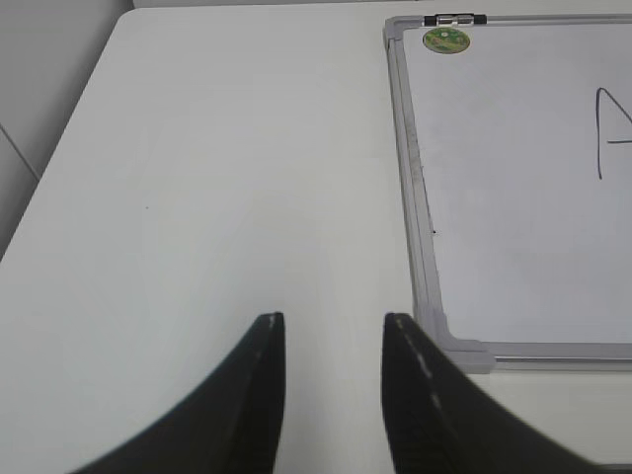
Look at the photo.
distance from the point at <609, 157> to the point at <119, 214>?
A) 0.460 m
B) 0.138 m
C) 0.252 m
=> A
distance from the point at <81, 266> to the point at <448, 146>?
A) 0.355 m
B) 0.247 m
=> A
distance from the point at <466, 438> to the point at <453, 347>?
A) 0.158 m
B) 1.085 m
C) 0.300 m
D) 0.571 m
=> C
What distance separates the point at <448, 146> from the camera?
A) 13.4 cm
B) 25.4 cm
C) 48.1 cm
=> C
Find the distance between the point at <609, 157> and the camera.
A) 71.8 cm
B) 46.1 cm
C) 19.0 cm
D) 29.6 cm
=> B
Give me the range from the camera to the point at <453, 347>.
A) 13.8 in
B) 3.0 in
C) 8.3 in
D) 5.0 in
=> A
